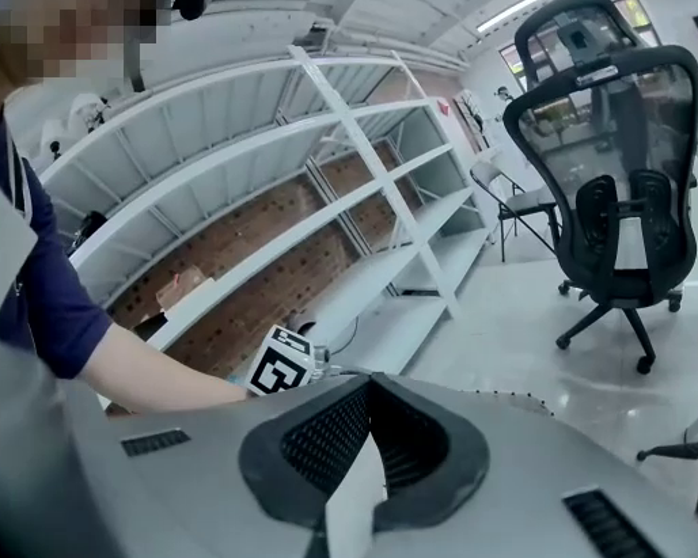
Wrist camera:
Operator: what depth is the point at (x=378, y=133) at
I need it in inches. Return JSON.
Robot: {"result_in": 61.9}
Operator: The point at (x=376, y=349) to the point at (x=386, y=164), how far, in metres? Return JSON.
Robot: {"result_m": 1.615}
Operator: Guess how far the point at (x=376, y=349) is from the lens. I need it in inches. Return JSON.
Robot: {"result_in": 48.5}
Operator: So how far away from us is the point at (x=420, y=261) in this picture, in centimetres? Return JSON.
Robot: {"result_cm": 167.0}
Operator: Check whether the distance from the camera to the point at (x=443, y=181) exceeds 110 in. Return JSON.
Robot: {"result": false}
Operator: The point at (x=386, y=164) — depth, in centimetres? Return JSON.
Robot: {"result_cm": 174.7}
